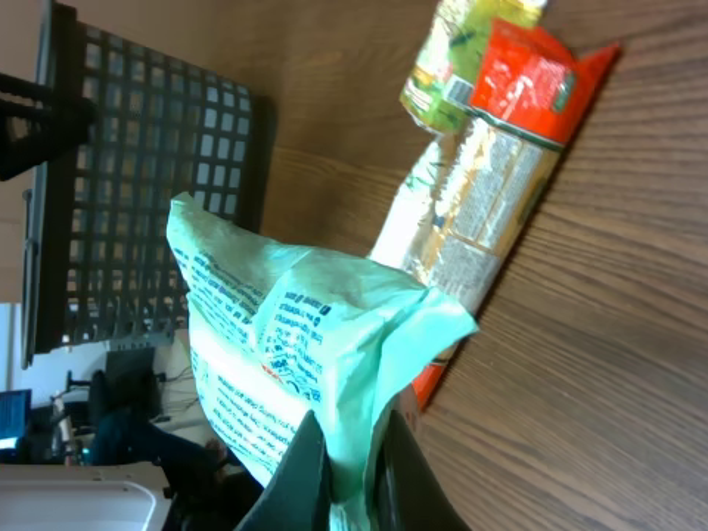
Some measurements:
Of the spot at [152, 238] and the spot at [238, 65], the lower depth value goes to the spot at [152, 238].
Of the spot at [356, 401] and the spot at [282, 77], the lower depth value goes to the spot at [356, 401].
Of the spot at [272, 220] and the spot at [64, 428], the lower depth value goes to the spot at [272, 220].
